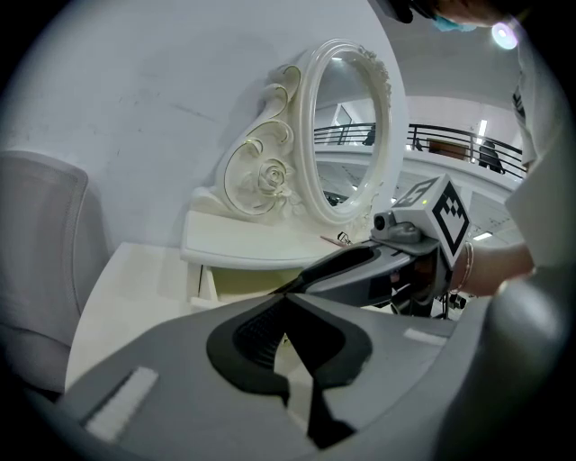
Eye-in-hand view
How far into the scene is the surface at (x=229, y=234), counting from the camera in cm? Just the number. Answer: 17.3
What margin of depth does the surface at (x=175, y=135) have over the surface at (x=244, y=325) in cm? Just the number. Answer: 10.0
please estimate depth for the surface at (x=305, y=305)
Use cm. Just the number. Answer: 8.2
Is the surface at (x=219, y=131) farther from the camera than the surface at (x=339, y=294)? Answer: yes
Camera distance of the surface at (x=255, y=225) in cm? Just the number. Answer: 25.8
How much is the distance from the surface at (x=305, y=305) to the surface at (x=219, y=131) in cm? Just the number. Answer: 28.6
